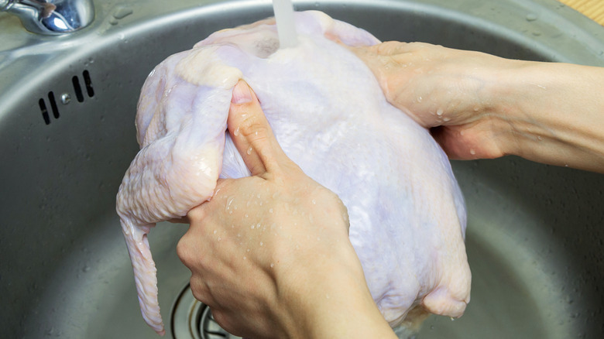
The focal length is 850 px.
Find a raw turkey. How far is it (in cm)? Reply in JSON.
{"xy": [312, 138], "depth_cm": 60.9}
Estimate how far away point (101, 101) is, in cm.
79.5
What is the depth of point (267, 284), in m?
0.519
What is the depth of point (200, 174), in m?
0.571
